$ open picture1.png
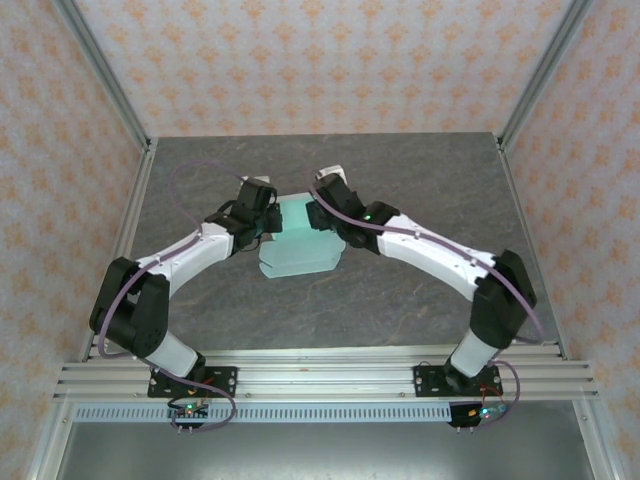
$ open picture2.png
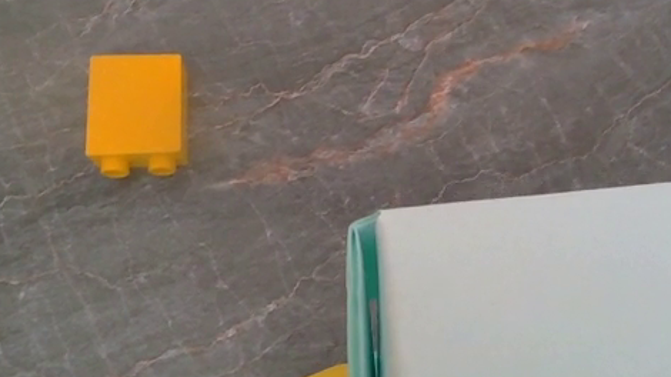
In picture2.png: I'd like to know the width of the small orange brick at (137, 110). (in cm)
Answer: The width across the small orange brick at (137, 110) works out to 3.4 centimetres.
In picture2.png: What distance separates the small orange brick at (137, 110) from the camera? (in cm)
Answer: From where the picture was taken, the small orange brick at (137, 110) is about 19.7 centimetres away.
